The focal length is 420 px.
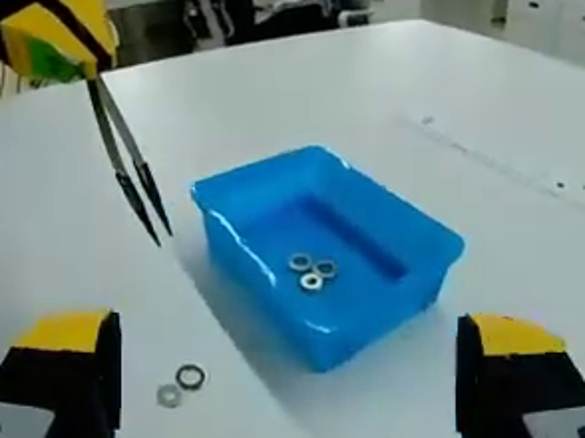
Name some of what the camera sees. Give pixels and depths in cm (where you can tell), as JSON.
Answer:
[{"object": "tweezers", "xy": [144, 204]}, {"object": "container", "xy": [400, 293], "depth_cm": 22.8}]

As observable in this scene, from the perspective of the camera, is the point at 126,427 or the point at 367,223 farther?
the point at 367,223

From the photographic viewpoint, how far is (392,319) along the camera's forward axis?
9.89 inches

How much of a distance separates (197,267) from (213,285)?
2.3 centimetres

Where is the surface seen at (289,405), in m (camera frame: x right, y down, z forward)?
(-0.002, 0.108, 0.225)

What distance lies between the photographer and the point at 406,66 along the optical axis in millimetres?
712

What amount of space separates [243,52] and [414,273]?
671mm

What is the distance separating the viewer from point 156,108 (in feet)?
1.82

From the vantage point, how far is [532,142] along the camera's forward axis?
0.47m

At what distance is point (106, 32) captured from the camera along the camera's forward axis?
0.14 metres

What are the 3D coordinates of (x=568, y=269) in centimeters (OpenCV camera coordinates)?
(22.4, 5.4, 29.3)

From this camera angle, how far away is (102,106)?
0.525 ft

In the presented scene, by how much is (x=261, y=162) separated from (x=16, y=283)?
8.92 inches

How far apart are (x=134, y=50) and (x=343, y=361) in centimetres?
305.4

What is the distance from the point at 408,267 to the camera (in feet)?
0.98

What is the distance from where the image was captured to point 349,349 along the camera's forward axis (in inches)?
9.35

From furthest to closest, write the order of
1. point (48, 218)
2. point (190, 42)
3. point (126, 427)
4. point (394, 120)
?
point (190, 42), point (394, 120), point (48, 218), point (126, 427)

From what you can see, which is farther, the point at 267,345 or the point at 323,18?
the point at 323,18
